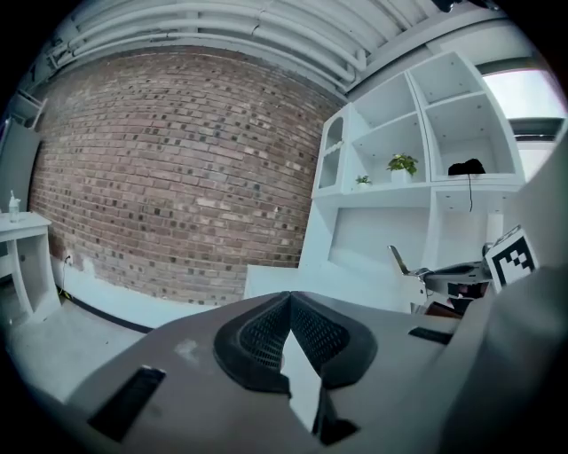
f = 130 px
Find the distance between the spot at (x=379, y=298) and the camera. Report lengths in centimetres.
62.5 centimetres.
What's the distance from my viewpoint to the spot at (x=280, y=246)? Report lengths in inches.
39.5 inches.
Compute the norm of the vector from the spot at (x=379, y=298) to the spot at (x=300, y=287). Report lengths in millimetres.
473 millimetres.
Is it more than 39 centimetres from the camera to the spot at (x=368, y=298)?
Yes.
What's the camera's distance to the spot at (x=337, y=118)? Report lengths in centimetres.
74.2 centimetres.
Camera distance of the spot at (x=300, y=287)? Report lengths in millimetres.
636 millimetres.
